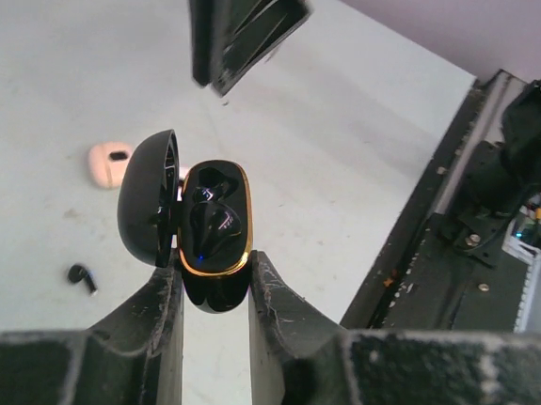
Q: Estimate how far from the lens point [95, 313] is. (in inches) Just the number.
A: 13.0
Q: Can you tell how far point [226, 204] is from the camera? (in inches) Just the number.
A: 5.0
Q: Give the depth of point [374, 55] relative to the camera. (in inches) Just the number.
A: 26.2
Q: Along the viewing direction, how far away is point [537, 162]? (in inches) Just the number.
A: 16.7
Q: Give the depth of point [356, 264] relative to the camera. (in inches) Just the number.
A: 17.0
